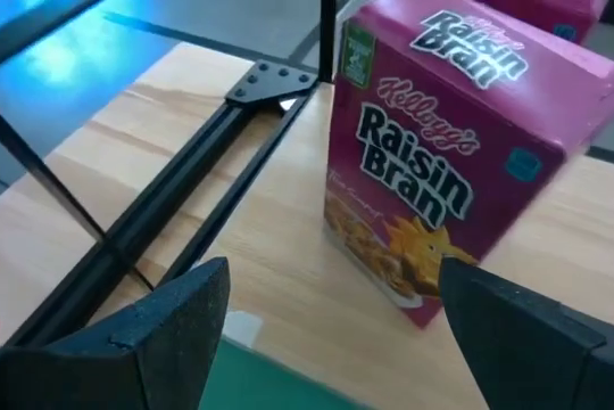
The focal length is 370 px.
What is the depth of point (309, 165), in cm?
24.3
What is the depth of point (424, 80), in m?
0.10
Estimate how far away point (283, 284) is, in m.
0.20
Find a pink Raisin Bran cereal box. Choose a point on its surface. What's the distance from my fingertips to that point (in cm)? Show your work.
Where the fingertips would meet: pixel (336, 273), depth ≈ 11.0 cm
Pink Raisin Bran cereal box: pixel (472, 103), depth ≈ 9.4 cm
Forward = object depth - fingertip depth = 9.4 - 11.0 = -1.6 cm
Right of the fingertips ≈ 3.3 cm
Down from the fingertips ≈ -4.6 cm
Total distance = √(forward² + right² + down²) = √((-1.6)² + 3.3² + (-4.6)²) = 5.9 cm
